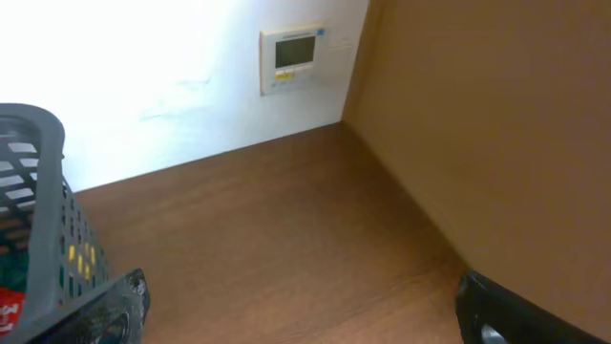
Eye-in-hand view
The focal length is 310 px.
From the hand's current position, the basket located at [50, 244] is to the left.
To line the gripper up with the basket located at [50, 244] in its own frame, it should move 20.1 cm to the left and 8.2 cm down.
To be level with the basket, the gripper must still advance 12.4 cm.
